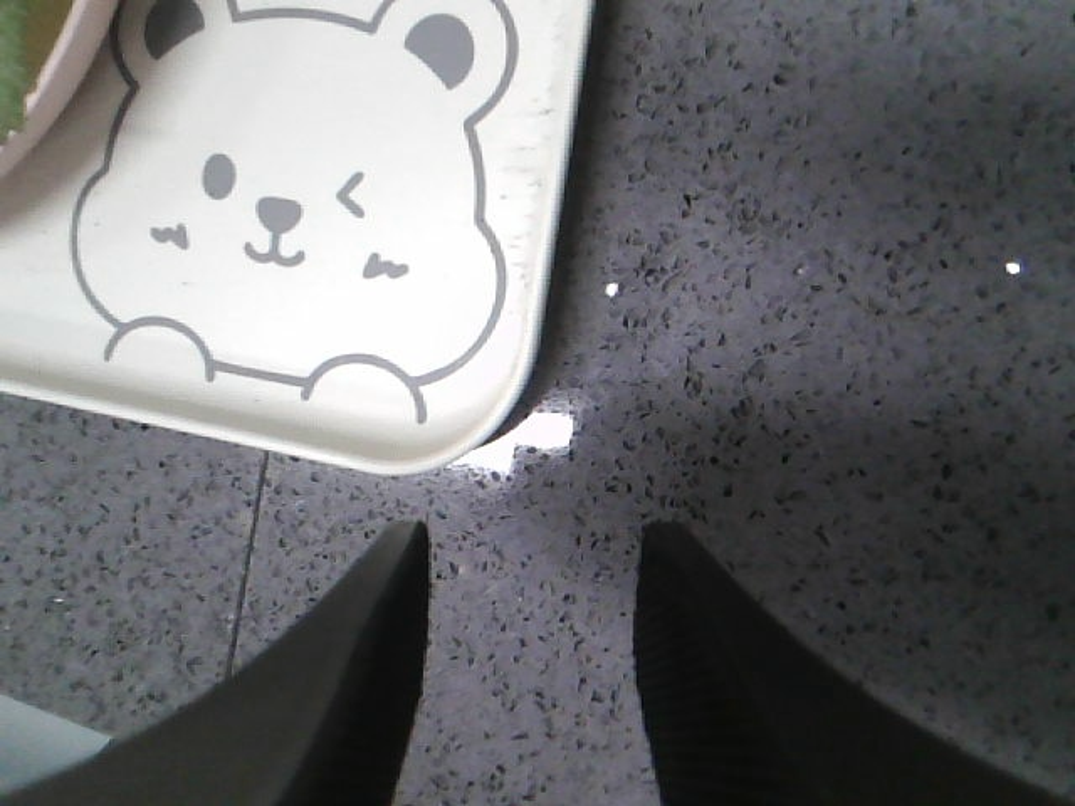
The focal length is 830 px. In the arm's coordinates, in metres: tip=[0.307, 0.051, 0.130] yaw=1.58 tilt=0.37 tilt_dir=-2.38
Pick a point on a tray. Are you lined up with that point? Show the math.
Tray: at (277, 227)
Going straight down, the gripper lands at: (607, 484)
Error right in the image: about -0.080 m
Error up in the image: about 0.055 m
Image right, in the arm's axes = (cos(yaw), sin(yaw)) = (cos(1.58), sin(1.58)) = (-0.009, 1.000)
Image up, in the arm's axes = (-sin(yaw), cos(yaw)) = (-1.000, -0.009)
Move = error right * image right + error up * image up = -0.080 * (-0.009, 1.000) + 0.055 * (-1.000, -0.009) = (-0.054, -0.080) m
New position = tip + move = (0.307, 0.051) + (-0.054, -0.080) = (0.253, -0.029) m
Distance to move = sqrt((-0.054)^2 + (-0.080)^2) = 0.097 m
Lined up (within 0.02 m)? 0.097 >= 0.02, so no
